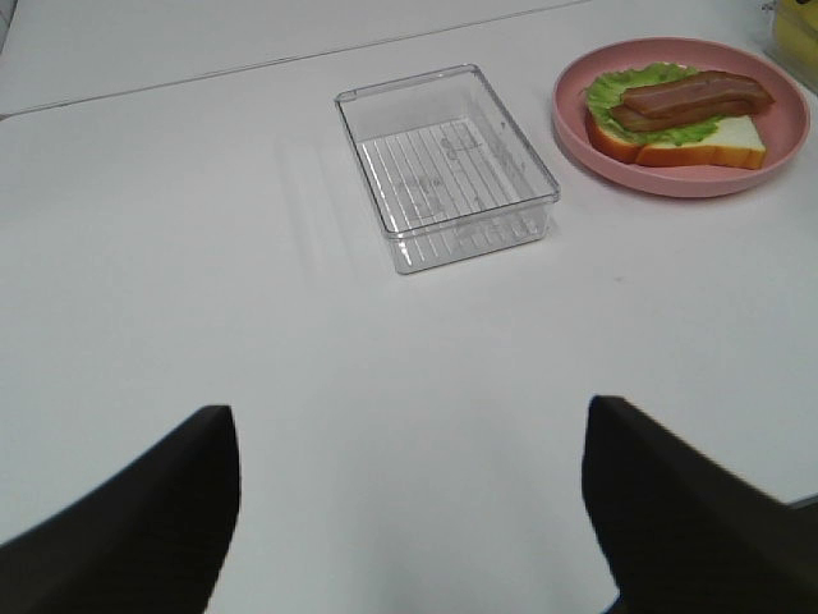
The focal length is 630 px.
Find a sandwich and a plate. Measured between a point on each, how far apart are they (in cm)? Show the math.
Sandwich: pixel (660, 114), depth: about 52.7 cm
Plate: pixel (782, 124), depth: about 54.1 cm
Difference across the image: about 11.0 cm
Depth difference = 54.1 - 52.7 = 1.4 cm
Total distance = sqrt(difference across the image^2 + depth difference^2) = sqrt(11.0^2 + 1.4^2) = 11.1 cm
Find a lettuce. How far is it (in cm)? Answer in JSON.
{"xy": [603, 95], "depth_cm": 56.3}
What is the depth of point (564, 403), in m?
0.398
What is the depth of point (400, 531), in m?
0.353
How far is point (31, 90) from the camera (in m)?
0.681
